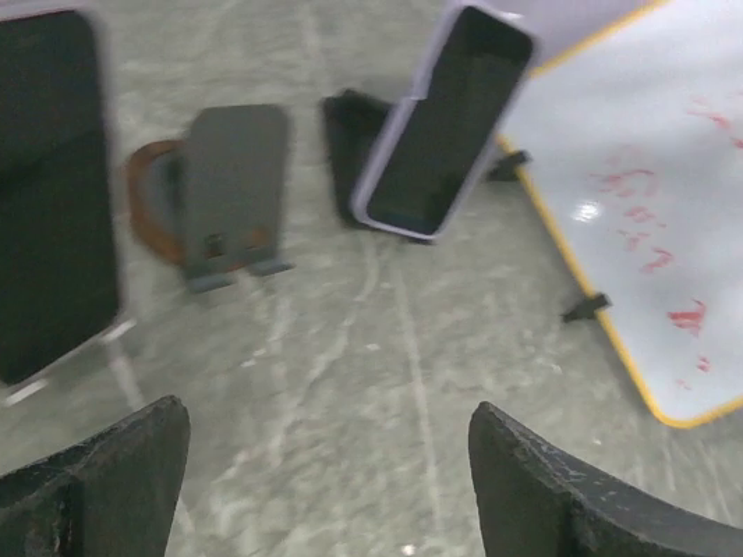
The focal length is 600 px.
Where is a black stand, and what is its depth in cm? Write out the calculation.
Location: (215, 181)
Edge pixels: (214, 108), (216, 287)
Apparent size = sqrt((216 - 214)^2 + (287 - 108)^2) = 179 px
Actual size ≈ 9.8 cm
Depth = focal length * actual size / apparent size = 600 * 9.8 / 179 = 32.8 cm
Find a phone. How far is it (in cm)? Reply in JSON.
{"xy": [428, 159], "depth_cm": 40.1}
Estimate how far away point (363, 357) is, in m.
0.40
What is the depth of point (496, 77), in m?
0.38
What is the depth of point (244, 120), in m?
0.31
